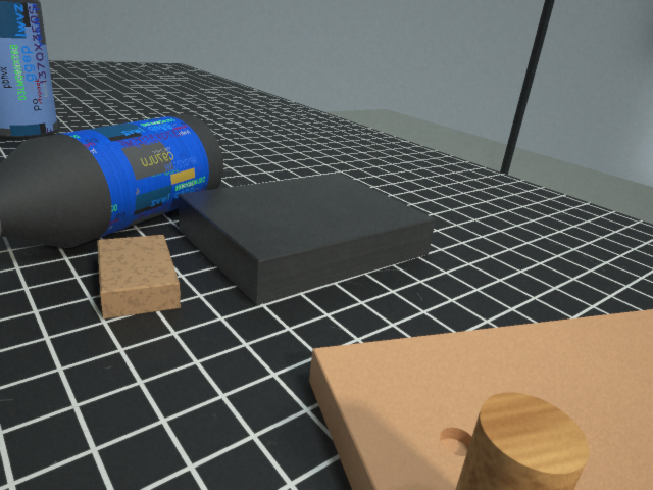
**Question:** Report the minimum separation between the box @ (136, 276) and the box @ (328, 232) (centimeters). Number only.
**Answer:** 2.0

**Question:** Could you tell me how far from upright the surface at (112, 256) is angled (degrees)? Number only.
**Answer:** 90

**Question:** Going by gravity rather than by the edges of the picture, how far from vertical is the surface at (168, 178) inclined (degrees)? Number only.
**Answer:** 7

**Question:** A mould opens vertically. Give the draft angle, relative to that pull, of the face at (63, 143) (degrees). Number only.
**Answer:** 75

